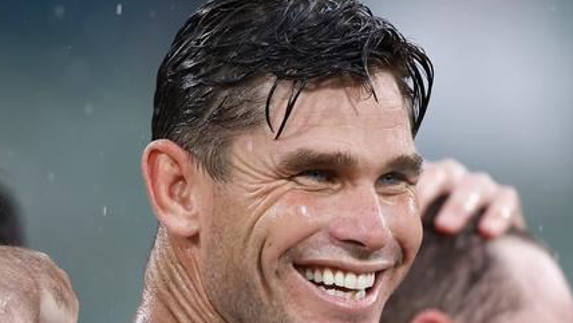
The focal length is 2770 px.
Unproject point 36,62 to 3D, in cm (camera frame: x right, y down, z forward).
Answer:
(-152, -60, 1688)

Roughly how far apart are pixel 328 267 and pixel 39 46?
12.0 m

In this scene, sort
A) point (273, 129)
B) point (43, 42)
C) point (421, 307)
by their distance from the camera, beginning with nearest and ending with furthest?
point (273, 129) → point (421, 307) → point (43, 42)

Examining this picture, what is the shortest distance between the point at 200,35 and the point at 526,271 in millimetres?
3243

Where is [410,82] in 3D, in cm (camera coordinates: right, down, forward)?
(25, -16, 557)

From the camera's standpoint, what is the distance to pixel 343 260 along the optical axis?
16.4 feet

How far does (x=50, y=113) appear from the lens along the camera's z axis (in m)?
16.9

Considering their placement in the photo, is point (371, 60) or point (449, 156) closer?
point (371, 60)

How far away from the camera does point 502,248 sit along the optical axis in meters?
8.38

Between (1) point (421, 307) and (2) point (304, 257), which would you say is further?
(1) point (421, 307)

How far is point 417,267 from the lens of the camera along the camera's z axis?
8.37 meters

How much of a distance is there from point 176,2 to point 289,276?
39.9 ft

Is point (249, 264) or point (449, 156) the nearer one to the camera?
point (249, 264)

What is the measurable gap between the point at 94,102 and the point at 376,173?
11923 mm

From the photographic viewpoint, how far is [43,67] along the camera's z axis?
16.9 meters

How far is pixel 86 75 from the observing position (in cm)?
1694

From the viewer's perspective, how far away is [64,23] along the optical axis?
55.6 feet

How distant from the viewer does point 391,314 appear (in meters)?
8.44

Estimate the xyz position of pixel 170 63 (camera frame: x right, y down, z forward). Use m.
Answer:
(-0.23, -0.19, 5.40)

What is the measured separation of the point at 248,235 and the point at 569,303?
3.63 m

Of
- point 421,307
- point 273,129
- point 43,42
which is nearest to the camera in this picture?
point 273,129

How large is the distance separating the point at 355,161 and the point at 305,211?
0.46ft

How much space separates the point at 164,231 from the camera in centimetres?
551
